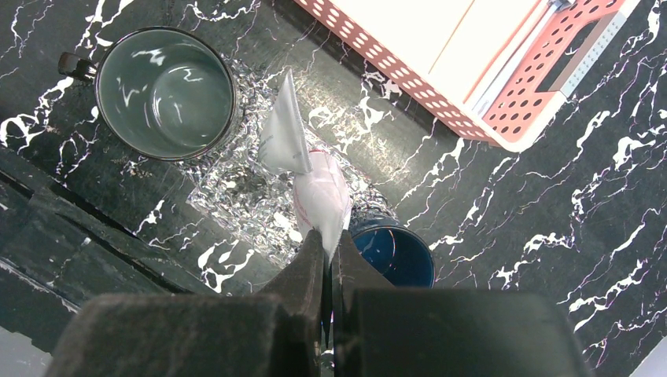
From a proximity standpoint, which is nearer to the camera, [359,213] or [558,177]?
[359,213]

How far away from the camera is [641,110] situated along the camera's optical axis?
1.270ft

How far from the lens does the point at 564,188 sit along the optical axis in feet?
1.27

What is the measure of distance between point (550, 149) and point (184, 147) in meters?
0.38

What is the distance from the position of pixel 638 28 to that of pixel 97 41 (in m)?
0.55

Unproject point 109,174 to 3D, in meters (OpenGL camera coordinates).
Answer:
(-0.210, 0.016, -0.316)

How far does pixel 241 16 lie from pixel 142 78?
0.10m

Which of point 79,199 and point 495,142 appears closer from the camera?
point 495,142

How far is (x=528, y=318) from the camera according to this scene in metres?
0.03

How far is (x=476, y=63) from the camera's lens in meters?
0.34

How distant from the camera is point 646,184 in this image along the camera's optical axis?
0.40 metres

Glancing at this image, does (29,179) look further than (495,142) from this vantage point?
Yes

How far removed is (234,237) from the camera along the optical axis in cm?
34.3

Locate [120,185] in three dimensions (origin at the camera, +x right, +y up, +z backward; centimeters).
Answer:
(-20.1, 0.6, -31.9)

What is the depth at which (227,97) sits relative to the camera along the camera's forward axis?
1.015ft

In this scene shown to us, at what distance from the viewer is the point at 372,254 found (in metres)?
0.36

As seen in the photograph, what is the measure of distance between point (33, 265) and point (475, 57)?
1.568 feet

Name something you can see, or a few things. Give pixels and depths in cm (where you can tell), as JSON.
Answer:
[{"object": "tray", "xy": [228, 197], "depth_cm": 33.5}, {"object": "toothpaste tube", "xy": [322, 201]}]
